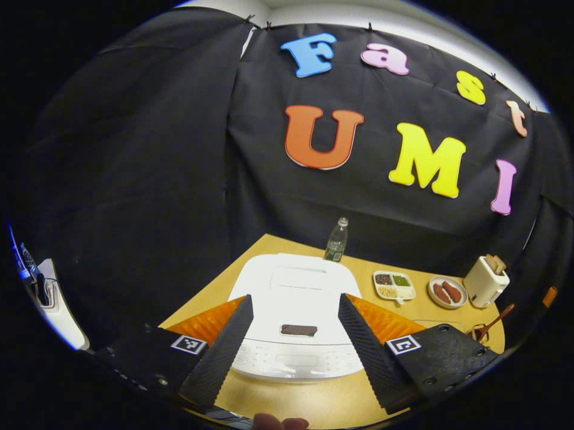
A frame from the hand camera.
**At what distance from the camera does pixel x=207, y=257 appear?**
0.783 m.

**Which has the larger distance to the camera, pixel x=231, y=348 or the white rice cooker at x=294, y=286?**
The white rice cooker at x=294, y=286.

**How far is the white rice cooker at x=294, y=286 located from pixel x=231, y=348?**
0.213 m.

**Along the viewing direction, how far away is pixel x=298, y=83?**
0.596 m.

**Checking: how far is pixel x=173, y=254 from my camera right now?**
0.636 m.

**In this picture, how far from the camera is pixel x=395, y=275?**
0.528 m.

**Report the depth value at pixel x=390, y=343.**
0.062 m.

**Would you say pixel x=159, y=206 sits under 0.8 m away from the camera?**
Yes.

